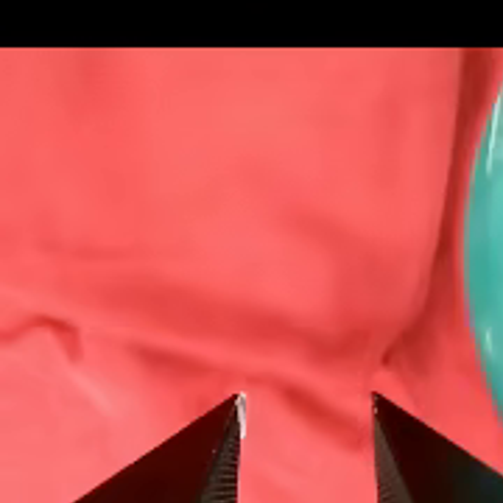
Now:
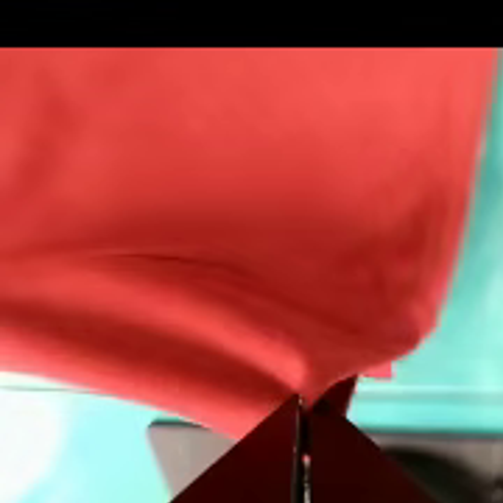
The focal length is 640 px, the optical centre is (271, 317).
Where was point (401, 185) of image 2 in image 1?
out of view
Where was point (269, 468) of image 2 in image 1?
on the gripper
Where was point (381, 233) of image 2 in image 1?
out of view
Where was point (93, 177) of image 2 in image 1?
out of view
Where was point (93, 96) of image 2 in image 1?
out of view
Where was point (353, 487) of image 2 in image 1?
on the gripper
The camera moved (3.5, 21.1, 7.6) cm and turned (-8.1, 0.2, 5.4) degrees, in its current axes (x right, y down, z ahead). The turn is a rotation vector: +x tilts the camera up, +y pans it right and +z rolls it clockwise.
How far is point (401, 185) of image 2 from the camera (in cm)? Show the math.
Same point in image 1: out of view, so can't triangulate
Depth by eye ≈ 23.1 cm
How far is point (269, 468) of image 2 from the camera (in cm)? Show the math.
Same point in image 1: it moves with the camera, so can't triangulate
Depth by eye ≈ 12.3 cm
